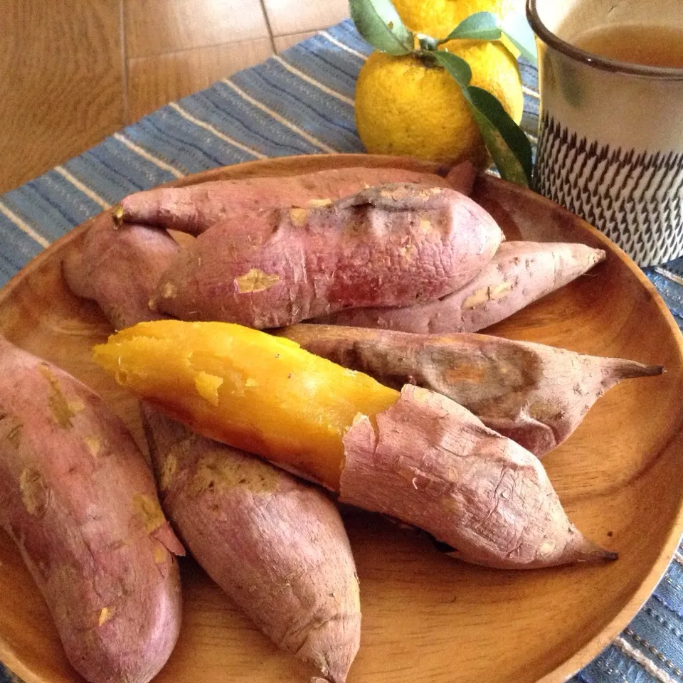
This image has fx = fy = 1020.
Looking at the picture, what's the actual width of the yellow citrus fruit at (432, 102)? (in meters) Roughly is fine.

0.07 m

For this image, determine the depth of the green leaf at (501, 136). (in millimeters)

Roughly 409 mm from the viewpoint.

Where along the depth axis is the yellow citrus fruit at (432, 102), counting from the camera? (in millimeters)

Close to 412 mm.

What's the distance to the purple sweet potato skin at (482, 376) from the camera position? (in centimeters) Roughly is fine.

Close to 32 cm.

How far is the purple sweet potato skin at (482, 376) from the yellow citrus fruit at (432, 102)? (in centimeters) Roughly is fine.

Roughly 14 cm in a straight line.

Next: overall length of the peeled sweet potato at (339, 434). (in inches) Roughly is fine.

Around 6 in long.

